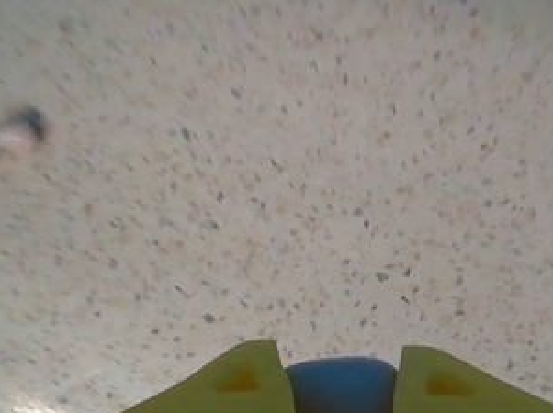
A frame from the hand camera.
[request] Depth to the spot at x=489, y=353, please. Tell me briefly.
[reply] That's 27.0 centimetres.
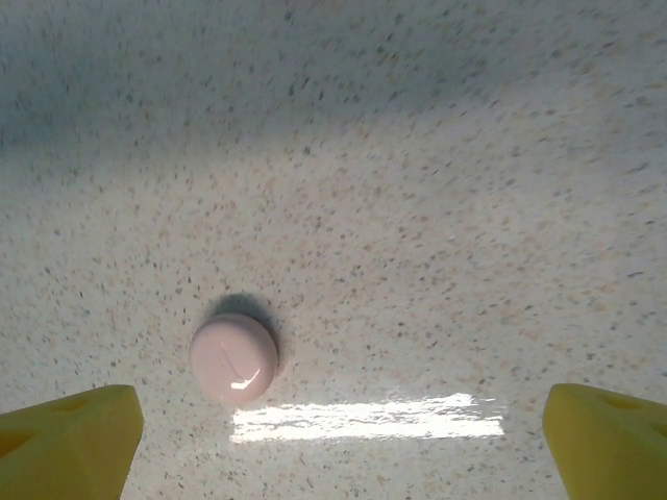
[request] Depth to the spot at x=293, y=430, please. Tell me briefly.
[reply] That's 22.8 centimetres.
